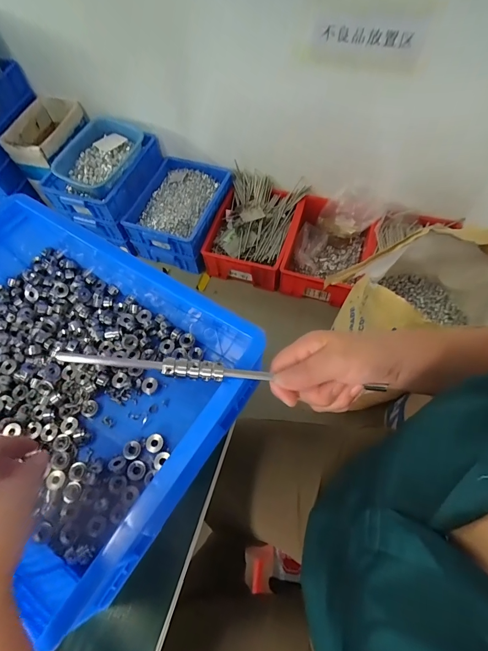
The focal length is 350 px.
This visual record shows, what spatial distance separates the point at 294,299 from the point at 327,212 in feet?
1.290

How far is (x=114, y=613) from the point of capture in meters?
0.332

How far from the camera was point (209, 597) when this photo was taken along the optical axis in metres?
0.541

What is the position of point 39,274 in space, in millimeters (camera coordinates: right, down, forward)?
(-297, -74, 508)

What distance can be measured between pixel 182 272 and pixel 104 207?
0.391m

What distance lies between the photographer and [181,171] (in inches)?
63.50

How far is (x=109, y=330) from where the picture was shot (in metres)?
0.459

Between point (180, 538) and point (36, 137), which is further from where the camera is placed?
point (36, 137)

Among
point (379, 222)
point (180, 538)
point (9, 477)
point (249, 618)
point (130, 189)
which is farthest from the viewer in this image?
point (130, 189)

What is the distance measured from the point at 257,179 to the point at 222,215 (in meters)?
0.233

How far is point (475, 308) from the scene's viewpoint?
0.927 m

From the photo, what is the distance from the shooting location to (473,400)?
245 mm

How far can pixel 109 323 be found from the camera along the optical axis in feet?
1.520

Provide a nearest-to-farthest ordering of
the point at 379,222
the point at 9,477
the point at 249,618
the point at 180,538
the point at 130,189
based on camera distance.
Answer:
the point at 9,477, the point at 180,538, the point at 249,618, the point at 379,222, the point at 130,189

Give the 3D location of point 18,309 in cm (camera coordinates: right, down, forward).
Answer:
(-31.2, -2.2, 48.4)

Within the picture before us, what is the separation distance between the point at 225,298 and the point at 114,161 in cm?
73.9

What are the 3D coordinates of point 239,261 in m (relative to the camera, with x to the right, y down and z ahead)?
(-0.018, -0.244, 1.329)

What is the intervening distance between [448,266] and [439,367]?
2.238ft

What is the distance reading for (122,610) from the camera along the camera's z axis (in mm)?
335

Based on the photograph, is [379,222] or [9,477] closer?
[9,477]

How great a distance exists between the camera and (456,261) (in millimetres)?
870

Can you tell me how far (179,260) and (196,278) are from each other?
10.8 centimetres

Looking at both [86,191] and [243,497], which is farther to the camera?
[86,191]
